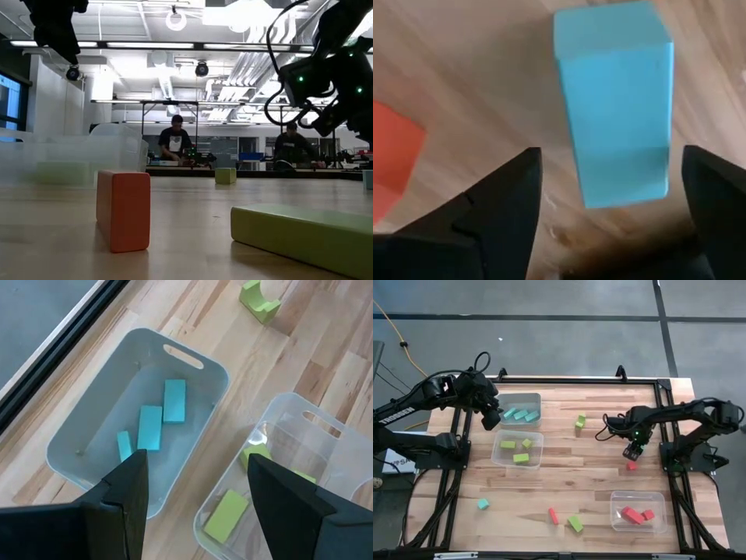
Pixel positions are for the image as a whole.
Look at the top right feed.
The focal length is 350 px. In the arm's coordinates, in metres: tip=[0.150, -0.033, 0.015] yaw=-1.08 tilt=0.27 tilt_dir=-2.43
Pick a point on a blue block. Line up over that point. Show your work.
Blue block: at (614, 102)
Going straight down, the gripper lands at: (617, 157)
Error right in the image ≈ -0.002 m
Error up in the image ≈ 0.022 m
Image right, in the arm's axes = (cos(yaw), sin(yaw)) = (cos(-1.08), sin(-1.08)) = (0.471, -0.882)
Image up, in the arm's axes = (-sin(yaw), cos(yaw)) = (0.882, 0.471)
Move = error right × image right + error up × image up = -0.002 × (0.471, -0.882) + 0.022 × (0.882, 0.471) = (0.018, 0.012) m
Goal = tip + move = (0.150, -0.033) + (0.018, 0.012) = (0.168, -0.021) m
Length of the move = √(0.018² + 0.012²) = 0.022 m
Already lined up (within 0.02 m)? 0.022 ≥ 0.02, so no
